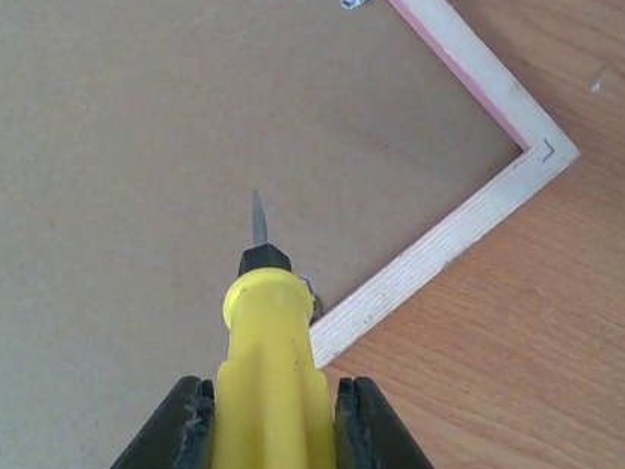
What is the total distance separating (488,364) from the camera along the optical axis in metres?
0.260

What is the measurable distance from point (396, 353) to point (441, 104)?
111mm

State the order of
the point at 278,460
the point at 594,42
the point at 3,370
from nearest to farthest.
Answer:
the point at 278,460 → the point at 3,370 → the point at 594,42

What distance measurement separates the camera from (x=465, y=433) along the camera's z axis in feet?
0.844

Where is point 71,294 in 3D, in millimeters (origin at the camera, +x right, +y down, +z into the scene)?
(-105, 26, 253)

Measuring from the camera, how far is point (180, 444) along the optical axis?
69 millimetres

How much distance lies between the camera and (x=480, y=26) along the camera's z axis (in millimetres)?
271

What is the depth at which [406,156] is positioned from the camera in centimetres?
26.4

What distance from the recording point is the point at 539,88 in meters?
0.270

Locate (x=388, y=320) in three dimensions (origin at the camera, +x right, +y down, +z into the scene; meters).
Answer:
(0.032, 0.036, 0.259)

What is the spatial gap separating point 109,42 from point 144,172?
6.3 cm

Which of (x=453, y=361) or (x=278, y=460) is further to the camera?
(x=453, y=361)

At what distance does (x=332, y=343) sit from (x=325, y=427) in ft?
0.525

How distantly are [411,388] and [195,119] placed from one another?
0.150 metres

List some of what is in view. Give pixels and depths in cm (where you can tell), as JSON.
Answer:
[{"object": "small metal clip", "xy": [316, 306]}, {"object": "yellow screwdriver", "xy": [267, 413], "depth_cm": 9.3}]

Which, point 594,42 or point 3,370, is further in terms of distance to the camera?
point 594,42

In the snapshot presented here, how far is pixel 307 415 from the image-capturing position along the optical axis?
0.318 feet

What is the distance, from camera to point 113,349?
25.2cm
